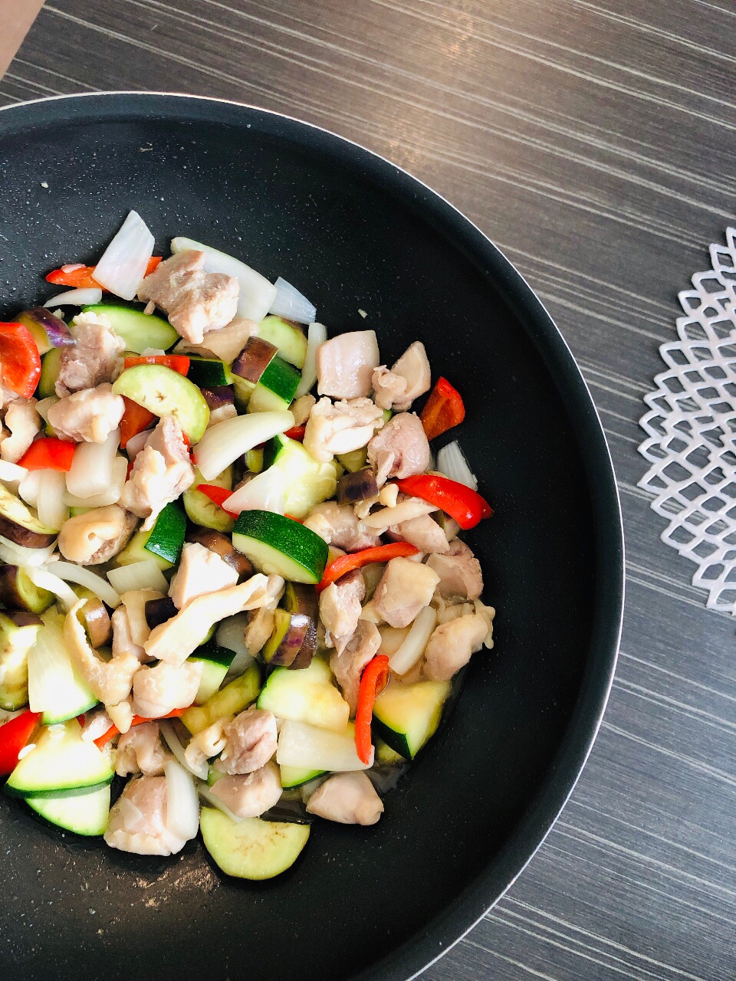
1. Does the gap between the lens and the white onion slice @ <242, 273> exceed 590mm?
no
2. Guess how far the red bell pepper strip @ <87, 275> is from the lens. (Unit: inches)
around 12.6in
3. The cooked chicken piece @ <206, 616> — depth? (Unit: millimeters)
around 293mm
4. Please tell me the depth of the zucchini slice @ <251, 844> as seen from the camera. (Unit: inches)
around 11.9in
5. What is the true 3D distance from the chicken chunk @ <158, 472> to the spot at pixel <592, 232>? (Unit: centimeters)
around 20.8cm
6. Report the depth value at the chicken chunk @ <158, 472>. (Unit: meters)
around 0.293m
